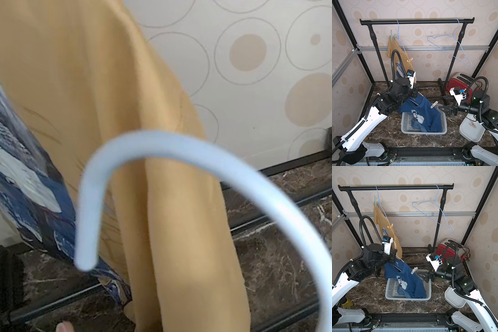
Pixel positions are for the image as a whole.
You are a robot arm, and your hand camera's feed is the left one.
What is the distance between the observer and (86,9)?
0.488 feet

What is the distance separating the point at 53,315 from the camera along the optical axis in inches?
24.07

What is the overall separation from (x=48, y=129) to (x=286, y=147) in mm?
534

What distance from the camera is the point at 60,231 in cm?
42.2

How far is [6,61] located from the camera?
0.780 ft

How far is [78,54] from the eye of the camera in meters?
0.172

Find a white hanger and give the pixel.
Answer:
(176, 148)

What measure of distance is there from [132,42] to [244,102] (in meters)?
0.520

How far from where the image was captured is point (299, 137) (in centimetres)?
70.7

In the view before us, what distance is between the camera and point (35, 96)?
0.237 metres

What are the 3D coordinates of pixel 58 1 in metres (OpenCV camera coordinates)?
(-0.034, -0.054, 0.161)

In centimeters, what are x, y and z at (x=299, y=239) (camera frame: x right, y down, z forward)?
(2.4, 1.3, 7.0)

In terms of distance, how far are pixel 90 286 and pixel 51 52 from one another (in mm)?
453

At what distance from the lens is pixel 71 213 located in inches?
14.29
